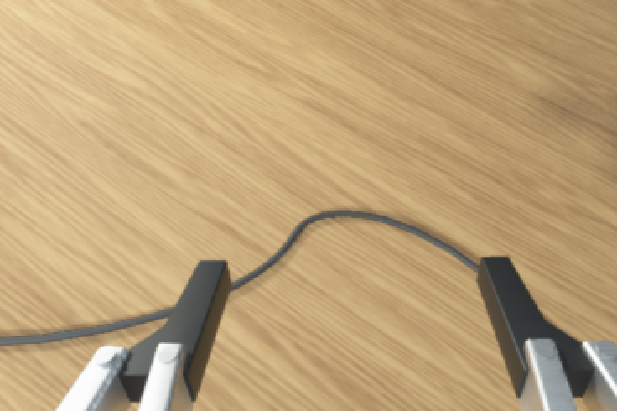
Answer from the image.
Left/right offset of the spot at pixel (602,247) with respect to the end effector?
Right 0.205 m.

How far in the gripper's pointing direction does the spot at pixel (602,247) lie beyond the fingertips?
0.164 m.

